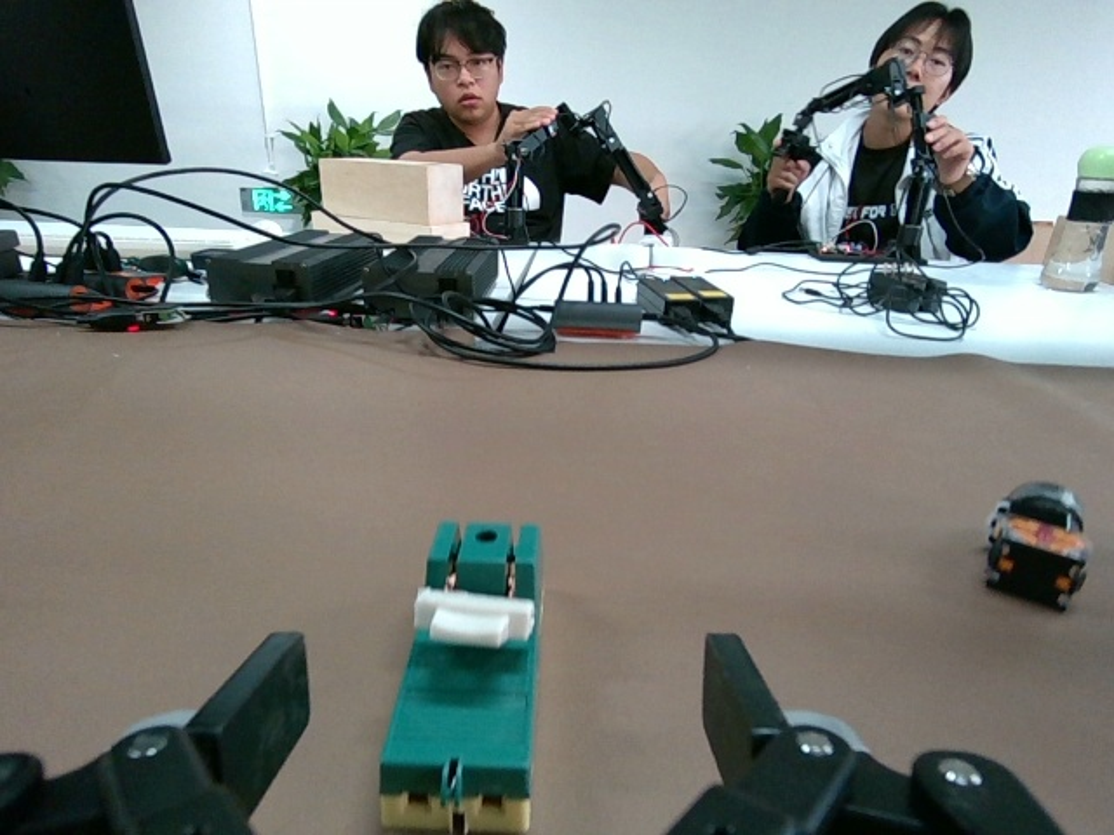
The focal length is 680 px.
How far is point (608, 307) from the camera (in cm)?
71.2
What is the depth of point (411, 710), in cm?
20.3
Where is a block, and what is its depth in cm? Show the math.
Pixel: (376, 190)
Opposite edges: (322, 187), (461, 196)
Apparent size = sqrt((461 - 322)^2 + (196 - 187)^2) = 139 px
Real size: about 26.0 cm
Depth = focal length * real size / apparent size = 680 * 26.0 / 139 = 127.2 cm
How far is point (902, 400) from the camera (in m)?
0.55
